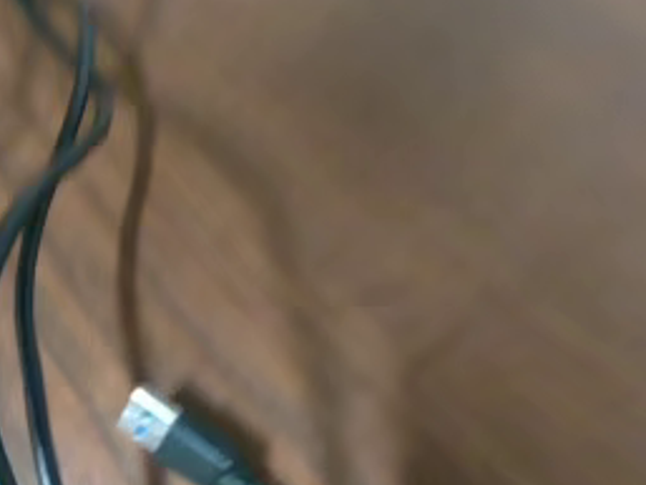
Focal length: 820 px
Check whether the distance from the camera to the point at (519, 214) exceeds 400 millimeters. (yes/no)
No
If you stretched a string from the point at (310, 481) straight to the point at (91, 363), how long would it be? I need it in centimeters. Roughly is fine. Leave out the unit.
7
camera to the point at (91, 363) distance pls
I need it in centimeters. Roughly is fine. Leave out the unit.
22
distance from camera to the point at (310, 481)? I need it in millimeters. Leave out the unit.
201
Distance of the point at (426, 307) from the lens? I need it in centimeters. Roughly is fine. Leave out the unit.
22
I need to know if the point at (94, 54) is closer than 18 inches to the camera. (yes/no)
Yes
